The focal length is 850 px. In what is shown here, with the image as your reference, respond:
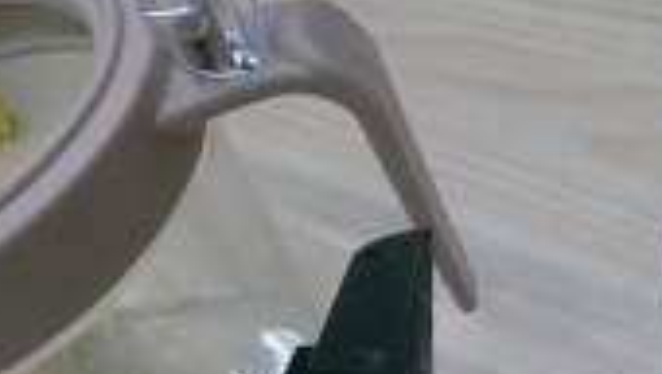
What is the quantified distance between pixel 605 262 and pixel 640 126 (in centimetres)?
4.4

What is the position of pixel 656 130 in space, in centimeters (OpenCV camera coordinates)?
(8.3, -1.5, 20.6)

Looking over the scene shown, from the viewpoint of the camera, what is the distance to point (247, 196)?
0.770 ft

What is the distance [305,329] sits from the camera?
0.199 metres

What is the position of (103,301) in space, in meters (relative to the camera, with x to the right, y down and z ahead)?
(-0.029, 0.015, 0.116)

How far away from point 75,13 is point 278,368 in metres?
0.090

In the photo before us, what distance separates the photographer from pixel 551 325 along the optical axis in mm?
178

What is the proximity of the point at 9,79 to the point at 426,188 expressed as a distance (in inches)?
3.21

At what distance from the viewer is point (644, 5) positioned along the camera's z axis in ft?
0.789

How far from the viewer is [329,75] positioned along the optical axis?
11.7cm

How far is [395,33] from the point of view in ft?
0.874

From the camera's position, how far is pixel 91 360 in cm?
20.9

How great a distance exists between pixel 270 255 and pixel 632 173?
9.2cm

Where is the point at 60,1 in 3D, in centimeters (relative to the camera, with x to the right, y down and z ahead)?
(-4.0, -2.8, 14.0)

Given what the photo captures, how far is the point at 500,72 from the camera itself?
0.786ft

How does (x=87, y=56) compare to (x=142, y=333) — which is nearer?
(x=87, y=56)

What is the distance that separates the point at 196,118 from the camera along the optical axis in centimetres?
11.8

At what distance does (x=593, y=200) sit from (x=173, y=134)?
0.115m
